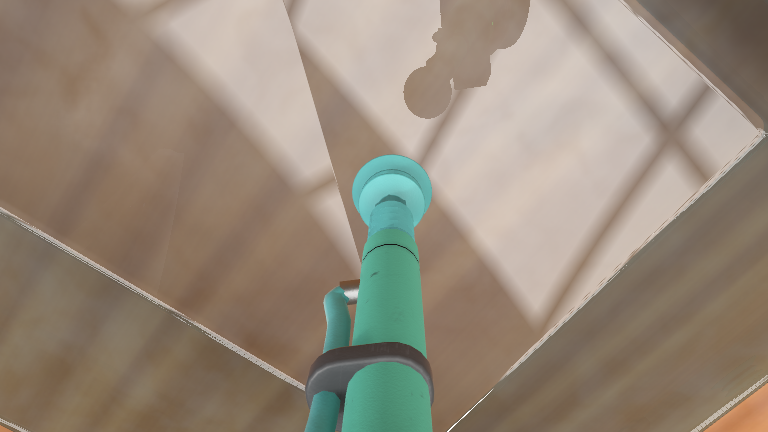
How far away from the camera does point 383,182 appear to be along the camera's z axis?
21.4 cm

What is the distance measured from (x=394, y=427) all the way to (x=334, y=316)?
1.98 inches

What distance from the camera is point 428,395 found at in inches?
4.56

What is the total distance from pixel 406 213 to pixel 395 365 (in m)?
0.087

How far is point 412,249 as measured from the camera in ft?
0.560

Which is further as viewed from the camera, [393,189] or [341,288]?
[393,189]

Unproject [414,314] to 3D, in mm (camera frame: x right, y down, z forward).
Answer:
(7, 24, 137)

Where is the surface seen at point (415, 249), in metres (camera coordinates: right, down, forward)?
(0.010, 0.010, 0.174)

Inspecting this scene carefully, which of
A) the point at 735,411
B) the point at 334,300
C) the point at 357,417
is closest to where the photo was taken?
the point at 357,417

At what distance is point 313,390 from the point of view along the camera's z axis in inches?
4.73

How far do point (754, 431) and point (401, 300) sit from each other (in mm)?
390

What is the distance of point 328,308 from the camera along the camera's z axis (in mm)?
152

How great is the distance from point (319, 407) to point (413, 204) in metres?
0.113

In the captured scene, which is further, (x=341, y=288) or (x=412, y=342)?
(x=341, y=288)

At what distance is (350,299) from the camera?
0.159 m

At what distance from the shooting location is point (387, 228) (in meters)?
0.181

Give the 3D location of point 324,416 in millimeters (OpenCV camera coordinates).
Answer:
(-12, 41, 114)

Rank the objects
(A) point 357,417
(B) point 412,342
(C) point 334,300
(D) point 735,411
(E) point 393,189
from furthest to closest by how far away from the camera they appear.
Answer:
1. (D) point 735,411
2. (E) point 393,189
3. (C) point 334,300
4. (B) point 412,342
5. (A) point 357,417

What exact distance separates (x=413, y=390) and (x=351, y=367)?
0.014 metres

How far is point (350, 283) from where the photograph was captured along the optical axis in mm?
160

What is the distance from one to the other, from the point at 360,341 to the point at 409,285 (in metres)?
0.026

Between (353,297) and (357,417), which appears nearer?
(357,417)

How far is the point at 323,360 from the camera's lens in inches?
4.72
